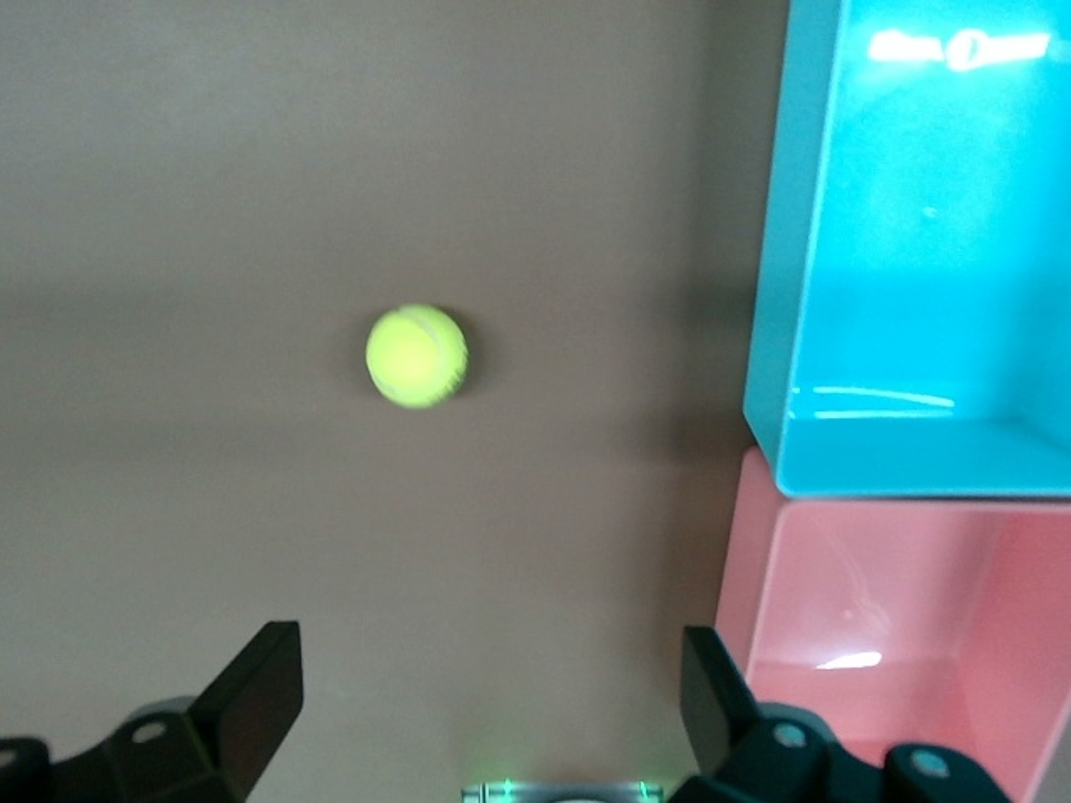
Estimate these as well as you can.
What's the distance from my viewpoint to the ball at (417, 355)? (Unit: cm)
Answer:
41.4
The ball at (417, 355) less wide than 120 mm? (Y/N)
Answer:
Y
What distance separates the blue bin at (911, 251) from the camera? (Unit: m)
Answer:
0.441
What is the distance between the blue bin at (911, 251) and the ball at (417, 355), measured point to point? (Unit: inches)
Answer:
13.5
